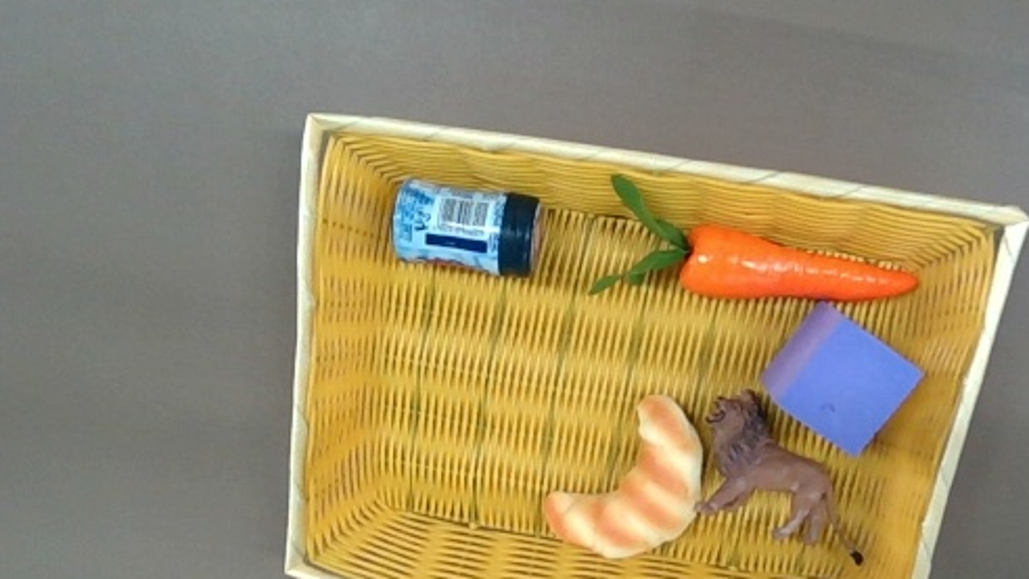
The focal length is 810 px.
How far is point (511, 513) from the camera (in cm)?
55.0
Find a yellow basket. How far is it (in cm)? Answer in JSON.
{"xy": [362, 490], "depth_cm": 54.1}
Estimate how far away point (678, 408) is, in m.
0.51
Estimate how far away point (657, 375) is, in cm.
51.8
